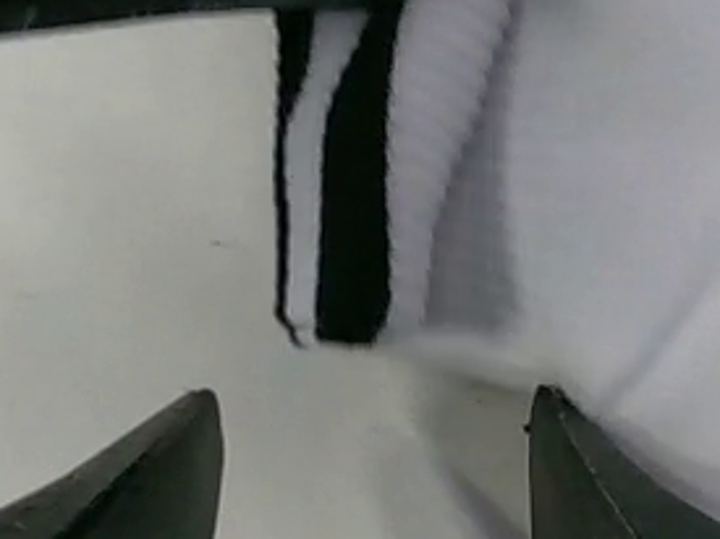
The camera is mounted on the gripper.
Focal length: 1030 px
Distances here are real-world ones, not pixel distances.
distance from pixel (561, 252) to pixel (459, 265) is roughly 1.9 centimeters
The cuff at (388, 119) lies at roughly 14.8 centimeters from the camera.
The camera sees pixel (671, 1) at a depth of 13.9 centimeters.
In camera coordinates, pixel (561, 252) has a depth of 15.1 centimeters.
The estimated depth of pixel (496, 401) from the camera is 15.9 centimeters.
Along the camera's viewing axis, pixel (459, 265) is 16.3 centimeters out.
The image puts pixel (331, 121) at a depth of 15.0 centimeters.
